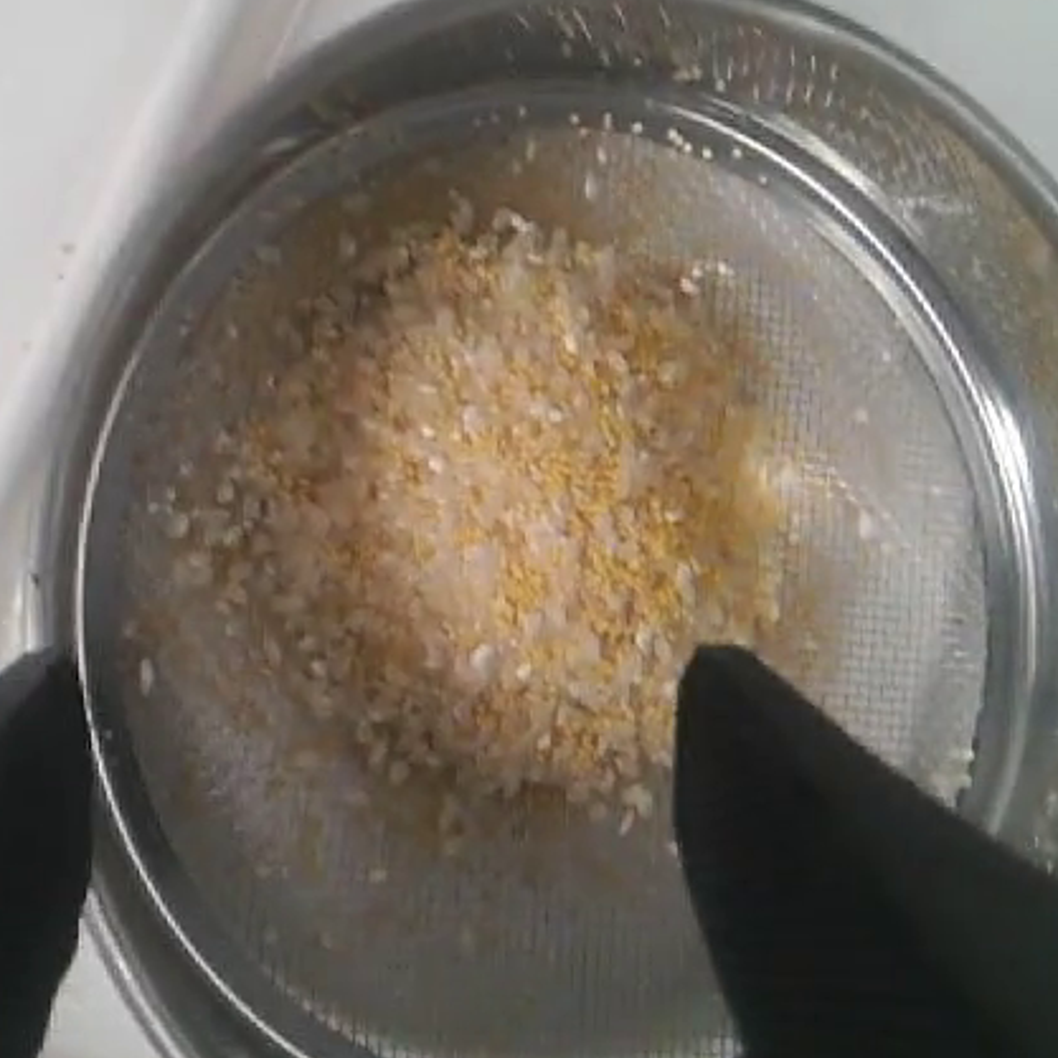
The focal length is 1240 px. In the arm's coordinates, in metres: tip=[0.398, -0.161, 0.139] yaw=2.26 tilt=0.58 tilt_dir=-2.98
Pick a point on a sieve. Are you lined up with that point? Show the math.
Sieve: pixel (676, 107)
Going straight down, the gripper lands at: (174, 660)
Gap right in the image ~ 0.092 m
Gap up in the image ~ 0.107 m
Image right, in the arm's axes = (cos(yaw), sin(yaw)) = (cos(2.26), sin(2.26)) = (-0.636, 0.772)
Image up, in the arm's axes = (-sin(yaw), cos(yaw)) = (-0.772, -0.636)
Move = gap right * image right + gap up * image up = 0.092 * (-0.636, 0.772) + 0.107 * (-0.772, -0.636) = (-0.141, 0.003) m
Goal = tip + move = (0.398, -0.161) + (-0.141, 0.003) = (0.257, -0.158) m
Distance to move = sqrt((-0.141)**2 + 0.003**2) = 0.141 m
Lined up (within 0.02 m)? 0.141 >= 0.02, so no
